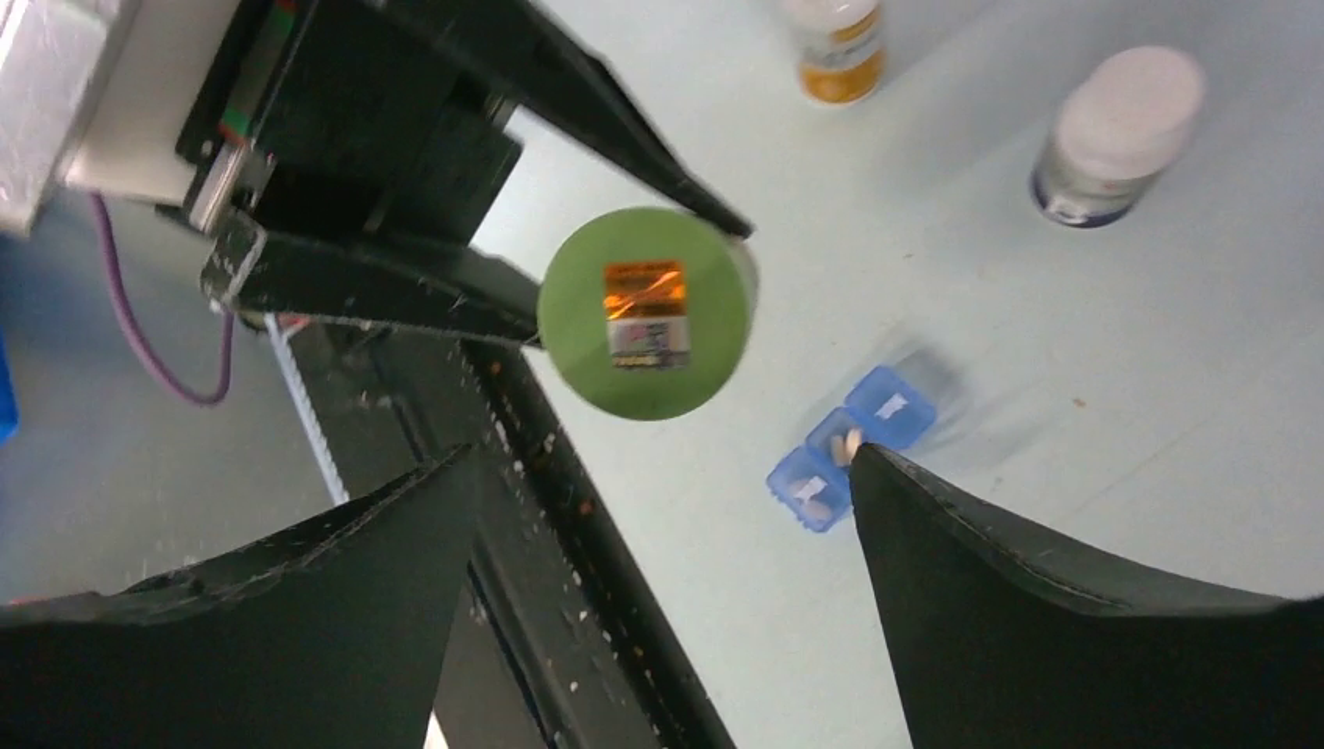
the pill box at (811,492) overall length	40mm
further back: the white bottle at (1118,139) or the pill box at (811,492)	the pill box
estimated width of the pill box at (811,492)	28mm
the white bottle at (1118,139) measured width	49mm
